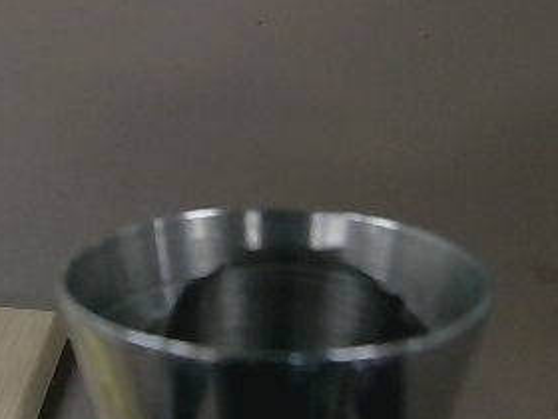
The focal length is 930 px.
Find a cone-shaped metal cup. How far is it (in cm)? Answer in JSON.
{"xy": [270, 312], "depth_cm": 12.6}
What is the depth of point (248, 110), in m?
0.489
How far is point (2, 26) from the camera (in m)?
0.590
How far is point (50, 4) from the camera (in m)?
0.602
